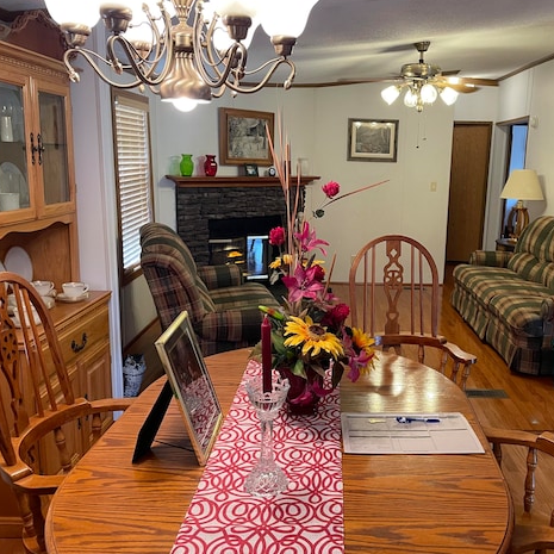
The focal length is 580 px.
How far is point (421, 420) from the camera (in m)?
1.650
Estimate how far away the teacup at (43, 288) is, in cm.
252.7
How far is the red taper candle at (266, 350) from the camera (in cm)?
133.1
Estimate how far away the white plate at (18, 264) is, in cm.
263.3
